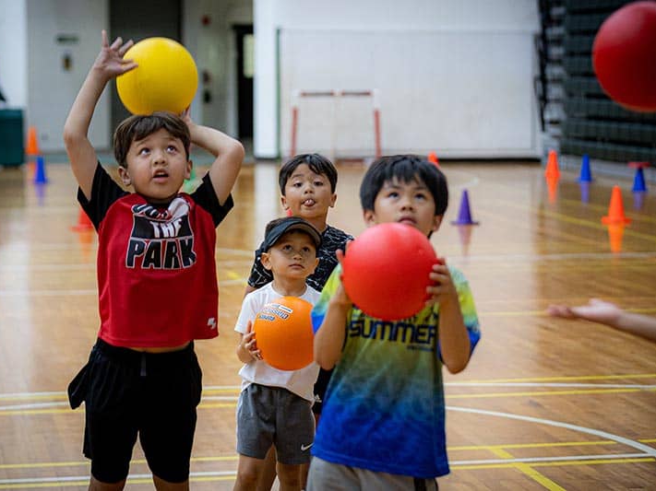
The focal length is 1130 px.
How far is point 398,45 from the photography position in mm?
23611

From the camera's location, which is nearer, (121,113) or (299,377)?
(299,377)

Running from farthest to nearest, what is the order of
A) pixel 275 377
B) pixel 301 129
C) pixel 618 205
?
pixel 301 129 > pixel 618 205 > pixel 275 377

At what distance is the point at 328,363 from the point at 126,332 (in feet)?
2.87

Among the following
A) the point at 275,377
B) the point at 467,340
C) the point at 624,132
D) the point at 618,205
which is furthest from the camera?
the point at 624,132

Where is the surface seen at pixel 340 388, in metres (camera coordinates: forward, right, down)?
(3.02, 0.03, 0.38)

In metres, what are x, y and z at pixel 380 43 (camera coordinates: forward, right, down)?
(23.54, 1.10, -4.21)

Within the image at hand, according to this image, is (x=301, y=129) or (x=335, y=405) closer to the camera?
(x=335, y=405)

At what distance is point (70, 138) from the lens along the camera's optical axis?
3608 mm

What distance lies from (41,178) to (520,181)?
325 inches

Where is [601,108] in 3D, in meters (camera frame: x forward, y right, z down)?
(20.43, 4.93, -2.48)

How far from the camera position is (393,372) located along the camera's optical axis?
2983 mm

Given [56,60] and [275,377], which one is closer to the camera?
[275,377]

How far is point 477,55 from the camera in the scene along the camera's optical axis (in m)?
24.0

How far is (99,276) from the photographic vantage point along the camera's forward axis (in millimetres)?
3701

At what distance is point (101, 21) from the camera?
25.9 m

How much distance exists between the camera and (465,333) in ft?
9.53

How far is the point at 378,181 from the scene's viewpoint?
3041 mm

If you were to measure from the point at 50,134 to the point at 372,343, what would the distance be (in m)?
23.3

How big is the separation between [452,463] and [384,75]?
62.7ft

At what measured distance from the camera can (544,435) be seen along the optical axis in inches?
218

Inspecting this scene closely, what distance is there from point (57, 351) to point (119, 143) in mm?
3887

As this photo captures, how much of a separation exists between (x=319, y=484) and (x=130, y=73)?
1.56m
